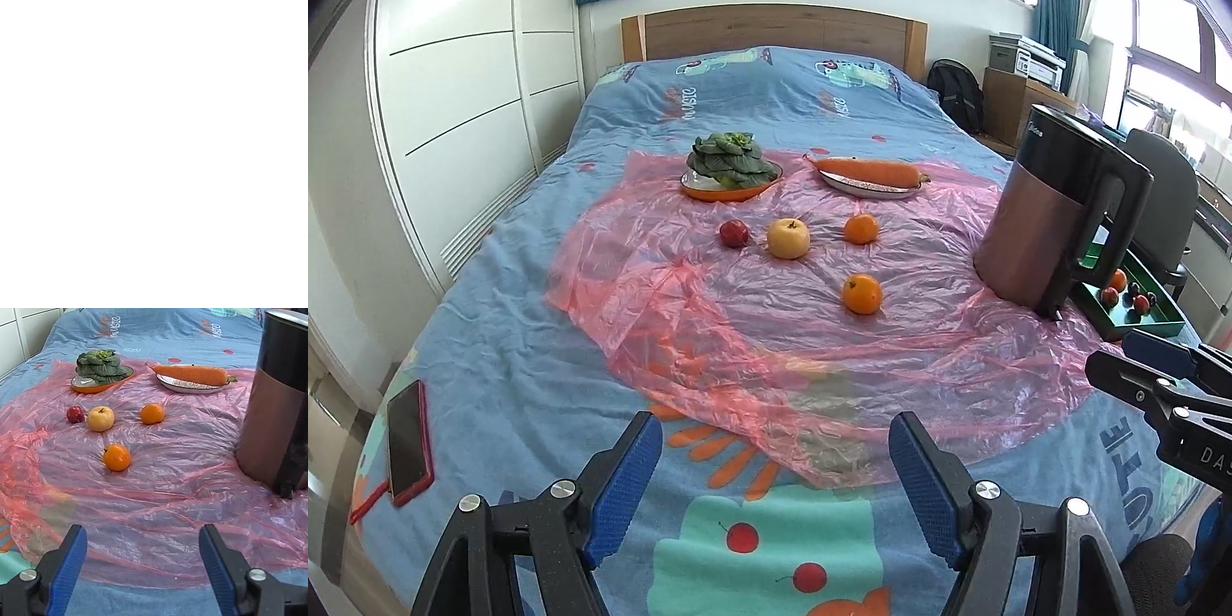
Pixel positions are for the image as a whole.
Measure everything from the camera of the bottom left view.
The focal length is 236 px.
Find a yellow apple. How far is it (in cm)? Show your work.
Pixel: (100, 418)
Edge pixels: (86, 419), (114, 419)
Size in the image = 114 - 86 = 28 px
Actual size ≈ 5.4 cm
Depth = focal length · actual size / size in the image = 236 · 5.4 / 28 = 45.5 cm
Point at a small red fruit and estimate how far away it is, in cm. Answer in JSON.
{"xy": [75, 414], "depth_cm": 46.2}
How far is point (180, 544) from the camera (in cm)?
25.4
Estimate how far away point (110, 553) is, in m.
0.253
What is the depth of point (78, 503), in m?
0.311
